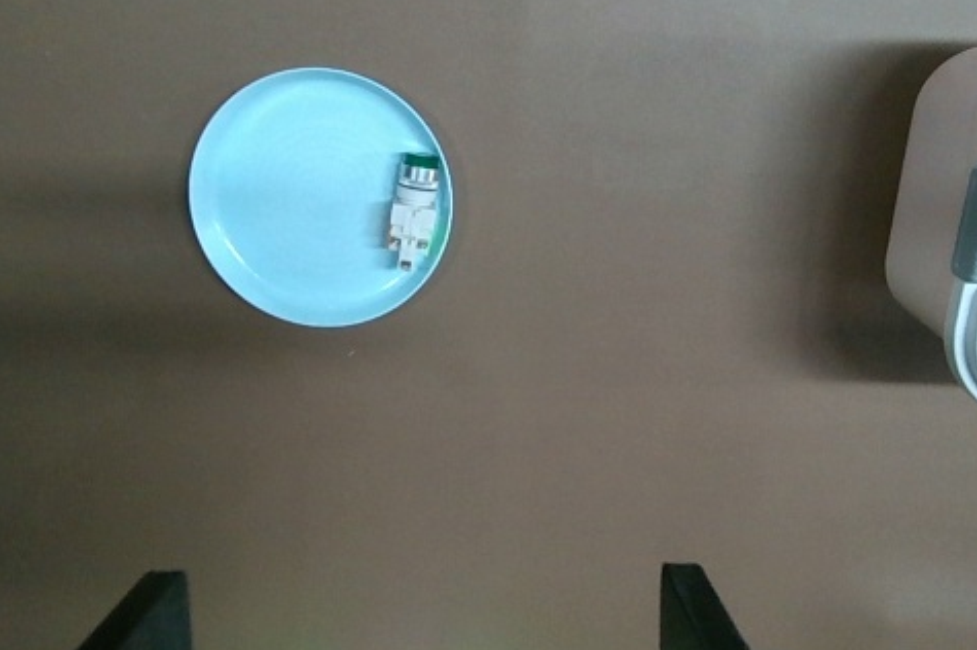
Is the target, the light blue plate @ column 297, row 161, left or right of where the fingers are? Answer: left
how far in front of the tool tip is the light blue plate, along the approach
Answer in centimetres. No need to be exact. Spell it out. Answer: forty-one centimetres
